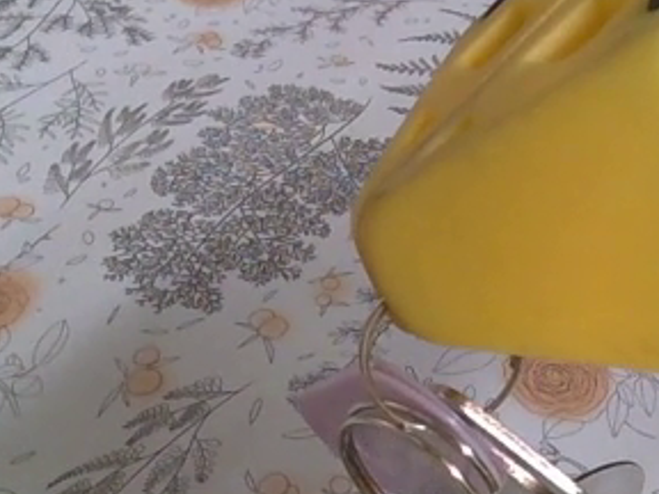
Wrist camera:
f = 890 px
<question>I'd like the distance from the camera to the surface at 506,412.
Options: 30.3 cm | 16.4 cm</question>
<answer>30.3 cm</answer>
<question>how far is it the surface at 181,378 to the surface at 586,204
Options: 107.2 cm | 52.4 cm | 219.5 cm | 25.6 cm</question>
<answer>25.6 cm</answer>
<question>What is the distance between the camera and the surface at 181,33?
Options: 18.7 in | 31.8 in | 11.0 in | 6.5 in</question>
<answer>18.7 in</answer>
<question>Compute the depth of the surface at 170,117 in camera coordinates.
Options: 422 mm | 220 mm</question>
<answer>422 mm</answer>
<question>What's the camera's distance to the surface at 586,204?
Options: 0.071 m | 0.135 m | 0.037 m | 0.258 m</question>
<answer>0.071 m</answer>
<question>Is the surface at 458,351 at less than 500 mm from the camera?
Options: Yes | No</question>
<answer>Yes</answer>
